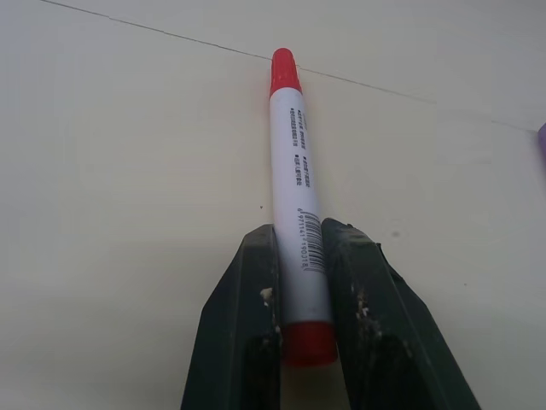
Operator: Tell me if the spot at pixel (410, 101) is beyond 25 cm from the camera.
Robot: nope
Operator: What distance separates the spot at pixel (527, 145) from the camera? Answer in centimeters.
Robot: From the viewpoint of this photo, the spot at pixel (527, 145) is 16.0 cm away.
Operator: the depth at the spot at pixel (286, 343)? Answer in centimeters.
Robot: The spot at pixel (286, 343) is at a depth of 7.7 cm.
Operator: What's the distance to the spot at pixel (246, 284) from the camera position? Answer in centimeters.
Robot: Measured from the camera, the spot at pixel (246, 284) is 6.7 cm away.
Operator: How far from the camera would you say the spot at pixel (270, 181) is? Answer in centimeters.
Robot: Relative to the camera, the spot at pixel (270, 181) sits at a depth of 12.3 cm.
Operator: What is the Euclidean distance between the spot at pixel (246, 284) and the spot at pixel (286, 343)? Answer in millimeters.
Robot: From the spot at pixel (246, 284) to the spot at pixel (286, 343) it is 20 mm.
